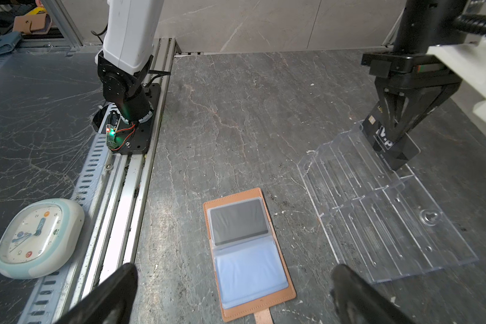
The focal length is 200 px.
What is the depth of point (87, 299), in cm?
6.7
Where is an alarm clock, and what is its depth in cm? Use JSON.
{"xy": [37, 243], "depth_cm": 28.3}
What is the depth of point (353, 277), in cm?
8.3
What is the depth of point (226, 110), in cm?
47.0
